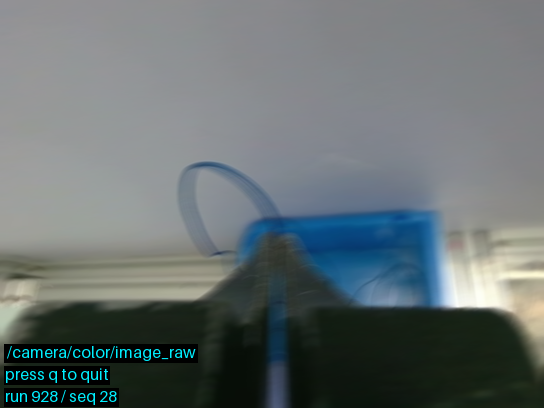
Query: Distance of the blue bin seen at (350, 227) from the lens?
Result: About 38.9 centimetres.
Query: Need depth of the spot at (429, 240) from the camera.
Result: About 35.2 centimetres.
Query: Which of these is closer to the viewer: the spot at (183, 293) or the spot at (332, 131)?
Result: The spot at (332, 131).
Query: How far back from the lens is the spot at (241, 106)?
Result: About 21.2 centimetres.
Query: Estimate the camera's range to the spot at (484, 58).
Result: About 17.0 centimetres.
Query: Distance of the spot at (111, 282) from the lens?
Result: About 60.3 centimetres.
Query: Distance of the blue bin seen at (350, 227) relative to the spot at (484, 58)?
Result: About 24.0 centimetres.
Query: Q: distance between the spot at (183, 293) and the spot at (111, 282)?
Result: About 14.3 centimetres.
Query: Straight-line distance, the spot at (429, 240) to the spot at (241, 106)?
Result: About 24.3 centimetres.
